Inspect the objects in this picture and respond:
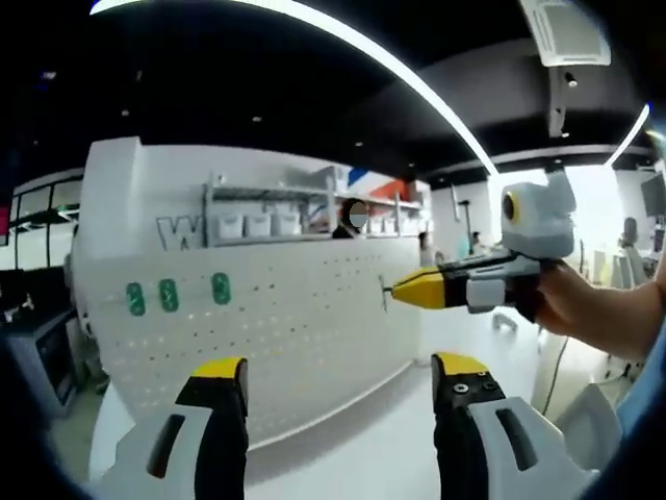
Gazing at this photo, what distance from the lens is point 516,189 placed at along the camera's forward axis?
135 millimetres

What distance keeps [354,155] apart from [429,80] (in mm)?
1850

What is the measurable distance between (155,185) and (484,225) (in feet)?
20.052

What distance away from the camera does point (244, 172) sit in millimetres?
2630

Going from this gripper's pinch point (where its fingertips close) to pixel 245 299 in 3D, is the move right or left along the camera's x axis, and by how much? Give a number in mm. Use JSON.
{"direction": "left", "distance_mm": 129}

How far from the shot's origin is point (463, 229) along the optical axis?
4511 millimetres

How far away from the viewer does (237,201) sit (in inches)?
101.68

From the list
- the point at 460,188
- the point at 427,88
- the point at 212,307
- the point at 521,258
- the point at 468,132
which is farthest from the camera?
the point at 460,188

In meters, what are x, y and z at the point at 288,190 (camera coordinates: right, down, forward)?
(-0.567, -0.767, 2.523)

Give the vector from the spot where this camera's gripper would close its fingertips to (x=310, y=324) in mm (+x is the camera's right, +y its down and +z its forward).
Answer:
(-42, 69, 241)

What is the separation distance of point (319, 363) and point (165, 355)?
0.268 m

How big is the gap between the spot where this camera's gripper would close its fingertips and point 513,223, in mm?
177

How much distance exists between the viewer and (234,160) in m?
2.527

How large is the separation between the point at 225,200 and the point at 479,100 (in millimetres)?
3562

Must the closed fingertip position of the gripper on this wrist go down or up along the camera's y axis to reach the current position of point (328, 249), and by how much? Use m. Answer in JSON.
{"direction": "up", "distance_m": 0.059}

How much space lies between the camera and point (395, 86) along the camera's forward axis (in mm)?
1899

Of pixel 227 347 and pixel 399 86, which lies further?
pixel 399 86

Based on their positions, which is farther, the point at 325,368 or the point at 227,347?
the point at 325,368

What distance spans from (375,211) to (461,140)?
2.130 meters

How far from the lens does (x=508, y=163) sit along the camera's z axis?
3.661 metres

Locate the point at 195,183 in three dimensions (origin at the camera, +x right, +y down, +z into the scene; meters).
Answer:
(-1.738, -0.869, 2.224)

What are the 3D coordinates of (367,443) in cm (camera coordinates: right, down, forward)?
(5.8, 34.7, 29.5)

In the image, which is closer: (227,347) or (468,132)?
(227,347)

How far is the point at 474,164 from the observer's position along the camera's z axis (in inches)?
155.18

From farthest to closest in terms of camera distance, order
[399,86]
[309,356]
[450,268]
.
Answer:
[399,86]
[309,356]
[450,268]

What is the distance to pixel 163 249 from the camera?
6.564 ft

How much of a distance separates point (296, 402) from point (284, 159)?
10.528 ft
